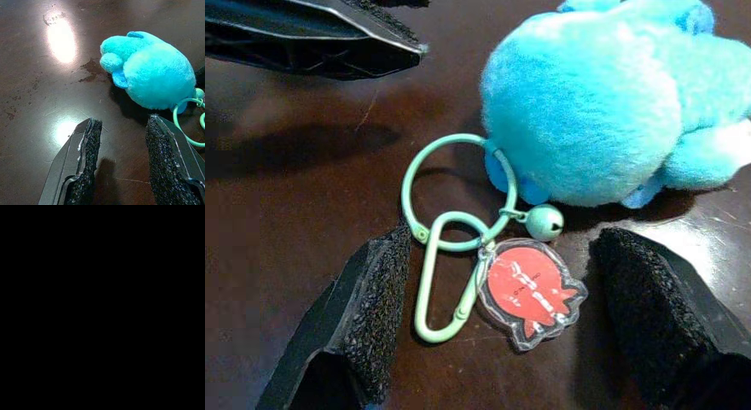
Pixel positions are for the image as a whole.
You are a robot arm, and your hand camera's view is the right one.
Estimate how far from the lens the point at (289, 345) is. Give it in m. -> Around 0.068 meters.
How much depth separates the point at (629, 319) from the point at (451, 248) (m)? -> Just about 0.027 meters.
Hey, which is nearer the camera, the point at (311, 177) or the point at (581, 381)? -> The point at (581, 381) is closest.
distance camera the point at (583, 329)
Give it in m. -> Maybe 0.100 meters.
If I'm looking through this camera, how far away is the mint carabiner at pixel (447, 277) (m)? -> The mint carabiner at pixel (447, 277) sits about 0.111 meters away.
